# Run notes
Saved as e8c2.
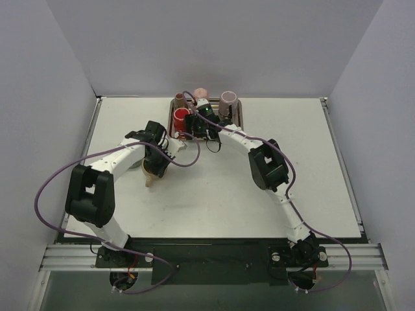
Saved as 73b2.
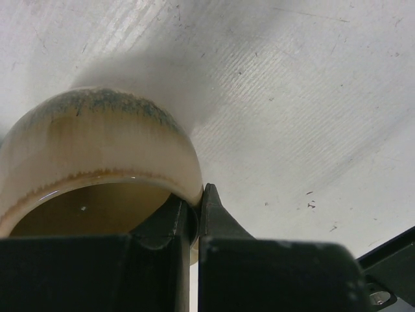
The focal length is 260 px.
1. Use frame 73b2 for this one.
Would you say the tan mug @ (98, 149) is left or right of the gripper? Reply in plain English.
Left, no doubt.
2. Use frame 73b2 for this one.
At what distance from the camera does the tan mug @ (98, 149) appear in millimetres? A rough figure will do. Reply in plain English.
91 mm.
